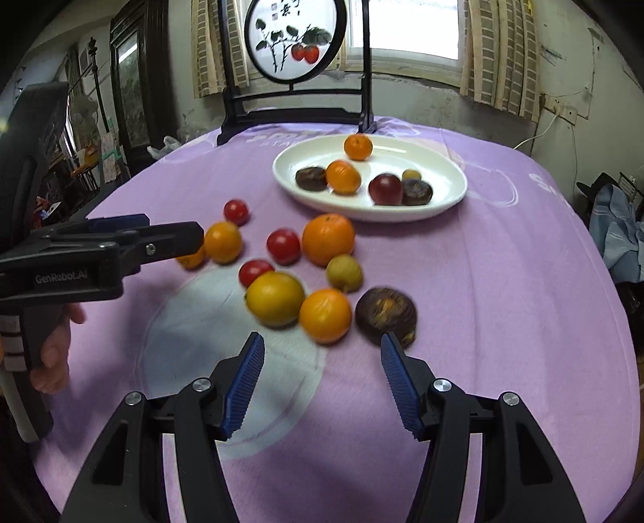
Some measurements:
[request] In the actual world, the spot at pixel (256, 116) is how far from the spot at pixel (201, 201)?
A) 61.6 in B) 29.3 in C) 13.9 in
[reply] C)
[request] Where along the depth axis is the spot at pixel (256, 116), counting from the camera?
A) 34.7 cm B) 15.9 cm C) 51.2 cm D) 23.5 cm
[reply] C)
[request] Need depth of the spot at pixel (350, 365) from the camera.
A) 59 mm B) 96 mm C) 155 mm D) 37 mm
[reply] C)
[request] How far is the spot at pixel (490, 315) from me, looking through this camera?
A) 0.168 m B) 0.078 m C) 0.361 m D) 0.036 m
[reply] A)
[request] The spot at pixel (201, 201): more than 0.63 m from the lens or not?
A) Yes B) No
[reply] B)
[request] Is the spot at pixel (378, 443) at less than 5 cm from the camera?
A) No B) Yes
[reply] A)
